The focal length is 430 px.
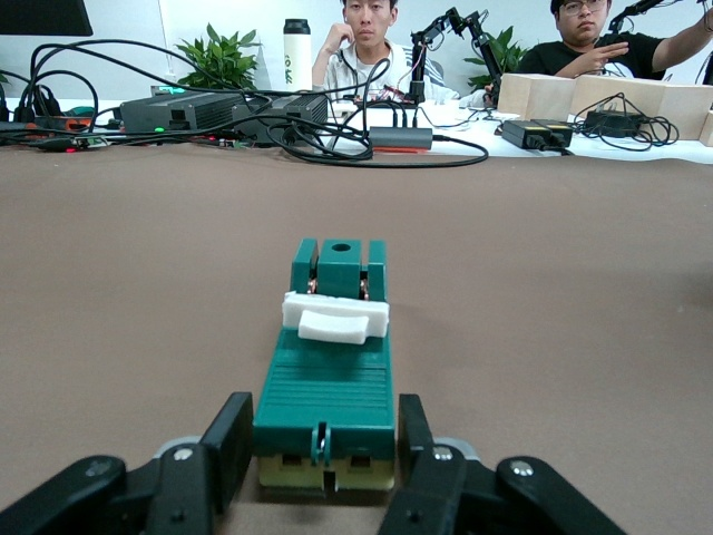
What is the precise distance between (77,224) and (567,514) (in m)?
0.391

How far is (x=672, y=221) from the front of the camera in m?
0.380

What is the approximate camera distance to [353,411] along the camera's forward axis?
13.3 cm

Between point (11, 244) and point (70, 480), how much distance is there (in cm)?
29.1

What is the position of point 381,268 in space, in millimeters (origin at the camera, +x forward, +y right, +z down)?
(185, 9, -2)

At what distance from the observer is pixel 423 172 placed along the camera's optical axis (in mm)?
523

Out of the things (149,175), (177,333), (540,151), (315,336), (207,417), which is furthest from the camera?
(540,151)

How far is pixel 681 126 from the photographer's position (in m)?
0.780

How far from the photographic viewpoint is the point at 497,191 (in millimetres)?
454

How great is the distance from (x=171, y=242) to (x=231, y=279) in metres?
0.083

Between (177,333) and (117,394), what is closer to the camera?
(117,394)

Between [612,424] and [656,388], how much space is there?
37mm

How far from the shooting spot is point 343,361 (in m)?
0.153

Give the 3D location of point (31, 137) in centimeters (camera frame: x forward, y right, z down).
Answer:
(62.0, -47.5, -19.5)

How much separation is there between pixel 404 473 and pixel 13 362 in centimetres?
18.5

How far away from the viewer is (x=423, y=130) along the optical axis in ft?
2.092

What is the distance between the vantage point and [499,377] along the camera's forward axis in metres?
0.192

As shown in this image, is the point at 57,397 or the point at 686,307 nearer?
the point at 57,397

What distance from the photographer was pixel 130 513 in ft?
0.337

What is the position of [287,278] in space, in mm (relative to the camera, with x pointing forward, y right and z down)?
(275, -45, 4)

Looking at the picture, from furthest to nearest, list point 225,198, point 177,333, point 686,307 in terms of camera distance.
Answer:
1. point 225,198
2. point 686,307
3. point 177,333

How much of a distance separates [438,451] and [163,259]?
0.246 meters

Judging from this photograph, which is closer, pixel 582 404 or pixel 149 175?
pixel 582 404
